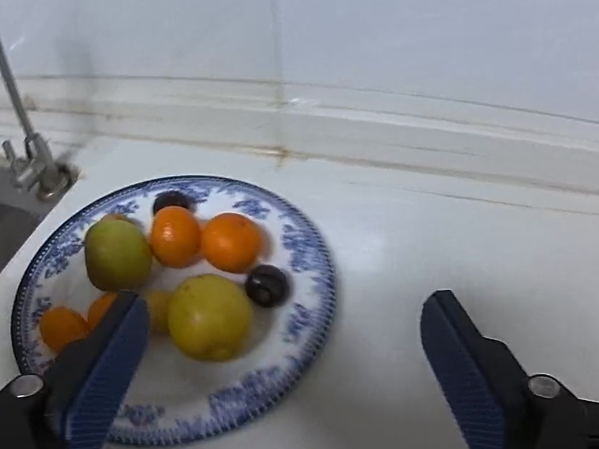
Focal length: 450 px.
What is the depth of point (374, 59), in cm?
33.6
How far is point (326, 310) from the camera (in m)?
0.251
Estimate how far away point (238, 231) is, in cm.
27.8
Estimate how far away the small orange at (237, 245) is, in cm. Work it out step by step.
Physical size ≈ 3.8 cm
Endpoints: (203, 228), (257, 255)
Size in pixels = √((257 − 203)² + (255 − 228)²) = 60 px
Depth = focal length × physical size ÷ size in pixels = 450 × 3.8 ÷ 60 = 28.5 cm
